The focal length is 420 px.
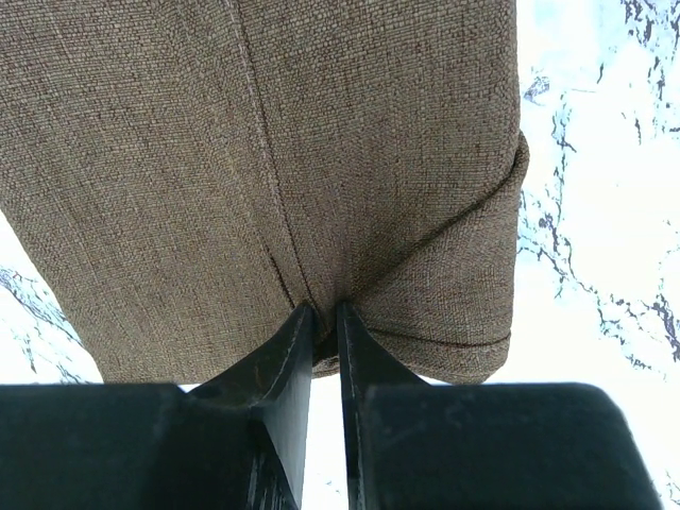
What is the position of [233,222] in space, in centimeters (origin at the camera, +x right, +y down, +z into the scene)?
(-3.3, -1.0, 12.7)

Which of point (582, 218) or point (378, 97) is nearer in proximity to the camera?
point (378, 97)

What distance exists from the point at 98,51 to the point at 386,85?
0.07m

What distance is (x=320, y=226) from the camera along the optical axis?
12.4 centimetres

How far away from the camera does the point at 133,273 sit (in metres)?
0.14

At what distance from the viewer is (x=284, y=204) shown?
0.12 meters

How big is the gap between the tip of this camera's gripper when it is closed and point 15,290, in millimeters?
125

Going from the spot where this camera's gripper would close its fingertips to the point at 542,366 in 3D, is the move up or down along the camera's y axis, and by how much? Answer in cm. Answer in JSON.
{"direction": "down", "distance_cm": 2.4}

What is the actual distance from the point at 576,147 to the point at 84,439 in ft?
0.43

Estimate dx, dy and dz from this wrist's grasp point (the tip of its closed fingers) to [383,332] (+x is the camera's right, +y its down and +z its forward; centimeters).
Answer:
(2.0, 0.5, -0.9)

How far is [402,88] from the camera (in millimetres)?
104

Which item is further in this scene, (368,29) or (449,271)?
(449,271)

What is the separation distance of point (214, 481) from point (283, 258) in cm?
8.5

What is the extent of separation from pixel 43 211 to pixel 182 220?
1.61 inches

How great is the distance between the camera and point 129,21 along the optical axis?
0.324 ft

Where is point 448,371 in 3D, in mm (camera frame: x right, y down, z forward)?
(36, 39, 142)

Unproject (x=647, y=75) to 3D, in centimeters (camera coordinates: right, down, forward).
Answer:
(8.0, -4.8, 10.8)

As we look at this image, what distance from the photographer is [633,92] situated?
0.11 metres

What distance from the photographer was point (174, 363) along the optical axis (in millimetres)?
153

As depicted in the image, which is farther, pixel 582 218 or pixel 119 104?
pixel 582 218

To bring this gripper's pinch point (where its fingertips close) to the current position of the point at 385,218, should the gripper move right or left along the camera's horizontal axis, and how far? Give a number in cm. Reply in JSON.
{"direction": "right", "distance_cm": 1.9}

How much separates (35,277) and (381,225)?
13.6 cm

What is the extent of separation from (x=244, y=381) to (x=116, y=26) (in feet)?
0.29

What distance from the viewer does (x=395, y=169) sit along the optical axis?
0.12m

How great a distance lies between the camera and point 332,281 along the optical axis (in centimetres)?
13.4
